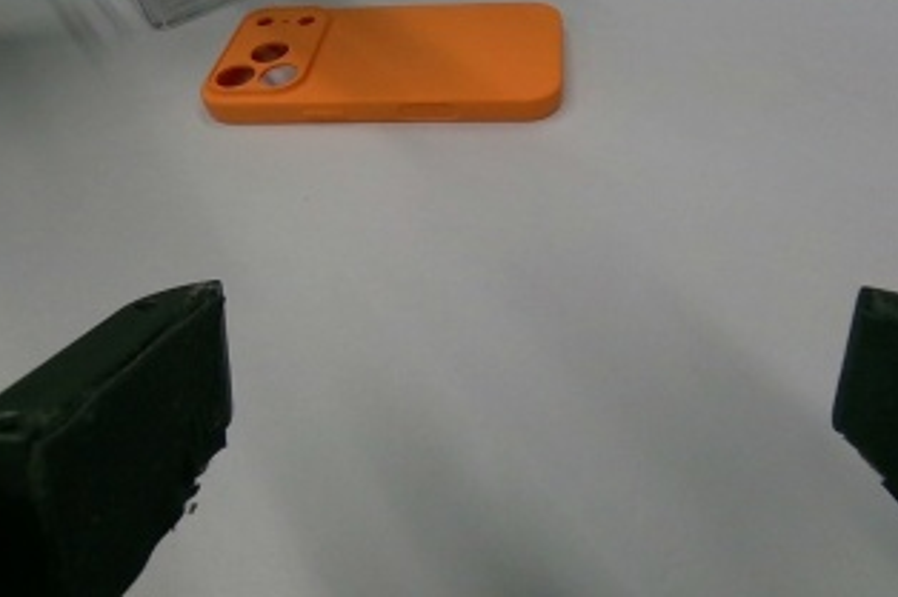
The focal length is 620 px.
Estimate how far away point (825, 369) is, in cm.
17.1
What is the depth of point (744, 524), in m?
0.147
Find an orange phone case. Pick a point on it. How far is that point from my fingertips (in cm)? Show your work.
Where the fingertips would meet: pixel (518, 290), depth ≈ 11.2 cm
Orange phone case: pixel (433, 61), depth ≈ 26.2 cm
Ahead = object depth - fingertip depth = 26.2 - 11.2 = 15.0 cm
Right of the fingertips ≈ -2.4 cm
Down from the fingertips ≈ -8.8 cm
Straight-line distance = √(ahead² + right² + down²) = √(15.0² + (-2.4)² + (-8.8)²) = 17.6 cm
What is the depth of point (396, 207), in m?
0.226
